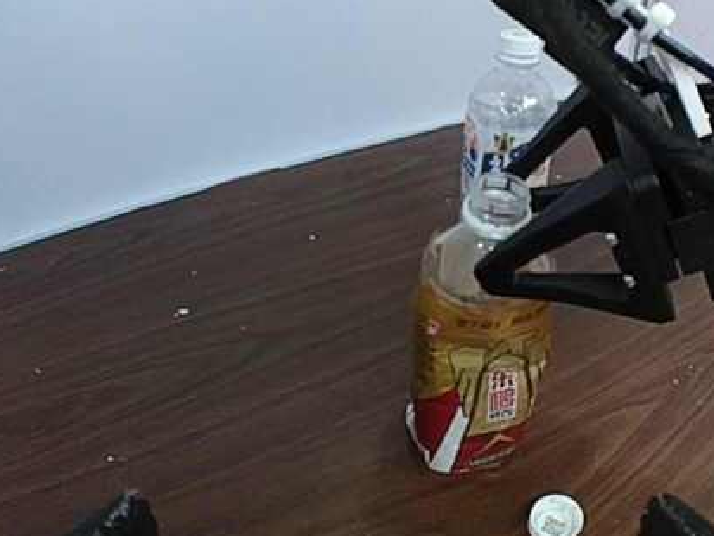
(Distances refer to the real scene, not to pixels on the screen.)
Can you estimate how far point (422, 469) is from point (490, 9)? About 22.2in.
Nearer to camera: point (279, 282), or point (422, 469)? Point (422, 469).
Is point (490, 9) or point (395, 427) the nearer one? Point (395, 427).
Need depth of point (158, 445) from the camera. About 13.9in.
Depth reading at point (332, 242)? About 20.4in.
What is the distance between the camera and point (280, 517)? About 12.4in.
